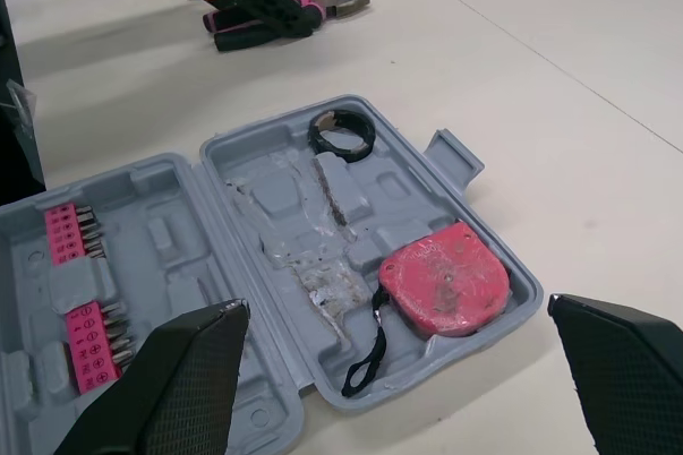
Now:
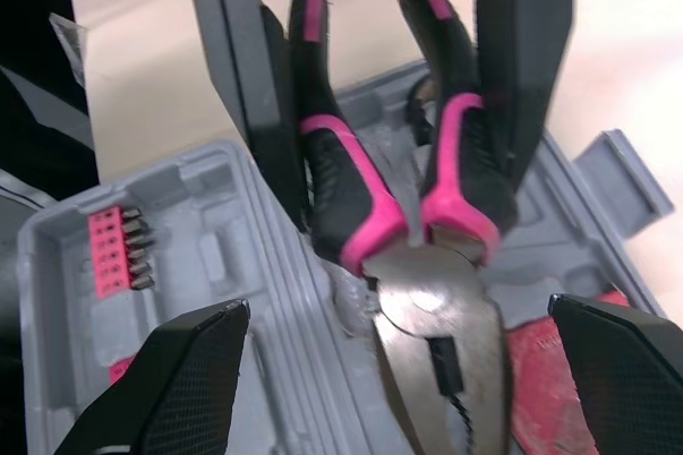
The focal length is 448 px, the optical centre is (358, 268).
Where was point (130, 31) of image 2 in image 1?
[77, 99]
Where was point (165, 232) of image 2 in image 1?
[114, 225]
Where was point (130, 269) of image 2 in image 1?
[85, 246]
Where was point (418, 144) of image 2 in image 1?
[318, 153]
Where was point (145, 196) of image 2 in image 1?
[95, 200]
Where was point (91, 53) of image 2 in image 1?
[37, 113]
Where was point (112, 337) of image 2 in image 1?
[70, 289]
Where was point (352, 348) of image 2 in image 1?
[280, 275]
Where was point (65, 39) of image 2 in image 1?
[18, 99]
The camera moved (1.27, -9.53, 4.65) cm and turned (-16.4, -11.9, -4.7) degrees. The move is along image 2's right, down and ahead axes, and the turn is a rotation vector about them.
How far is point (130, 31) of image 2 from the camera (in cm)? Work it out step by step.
Match in image 1: (77, 99)
Lens distortion: small
Corrected for the turn = (77, 99) rotated by (16.4, 11.9, 4.7) degrees = (180, -63)
Disparity in y = -63 − 31 = -94 px
Pixels from centre = -63 − 268 = -331 px
Depth = (focal length × move down − pixels from centre × move ahead) ÷ disparity = (448 × (-9.53) − (-331) × 4.65) ÷ (-94) = (-4269.44 − (-1539.15)) ÷ (-94) = -2730.29 ÷ (-94) = 29.0 cm
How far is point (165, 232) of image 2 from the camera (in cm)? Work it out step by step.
Match in image 1: (114, 225)
Lens distortion: small
Corrected for the turn = (114, 225) rotated by (16.4, 11.9, 4.7) degrees = (220, 81)
Disparity in y = 81 − 232 = -151 px
Pixels from centre = 81 − 268 = -187 px
Depth = (focal length × move down − pixels from centre × move ahead) ÷ disparity = (448 × (-9.53) − (-187) × 4.65) ÷ (-151) = (-4269.44 − (-869.55)) ÷ (-151) = -3399.89 ÷ (-151) = 22.5 cm
